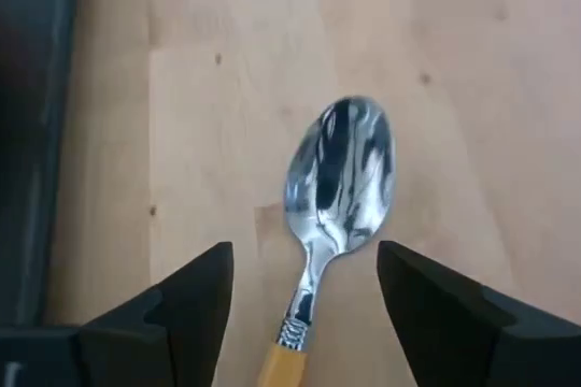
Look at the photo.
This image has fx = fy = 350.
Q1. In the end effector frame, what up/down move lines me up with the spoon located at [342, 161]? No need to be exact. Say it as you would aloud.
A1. up two centimetres

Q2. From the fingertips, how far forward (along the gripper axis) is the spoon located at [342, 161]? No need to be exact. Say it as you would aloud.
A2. three centimetres

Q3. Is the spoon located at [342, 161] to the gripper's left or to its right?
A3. right

